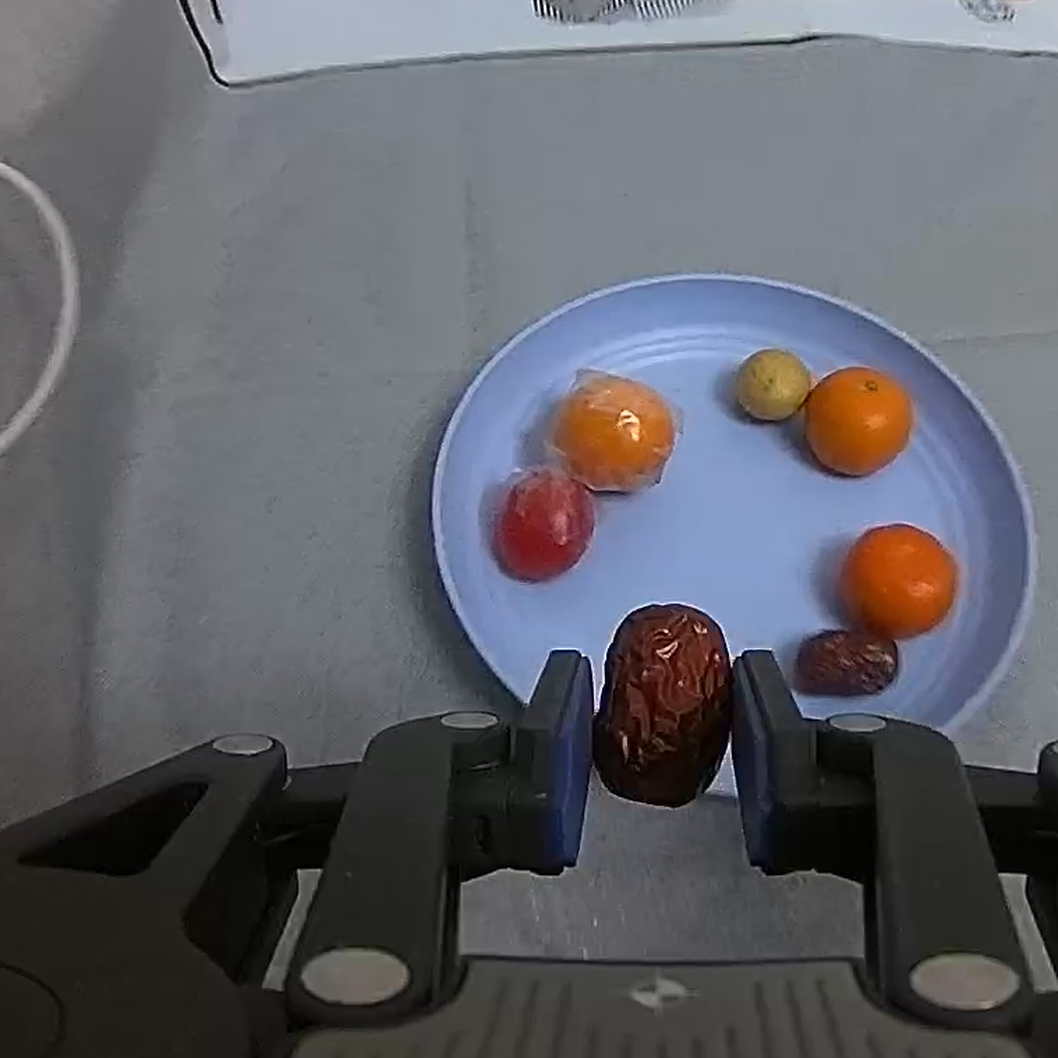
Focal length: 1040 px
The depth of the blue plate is 35.5 cm.
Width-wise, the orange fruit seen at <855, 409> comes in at 3.9 cm.
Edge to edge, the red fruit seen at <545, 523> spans 3.1 cm.
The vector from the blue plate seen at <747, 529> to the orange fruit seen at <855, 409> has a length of 5.7 cm.
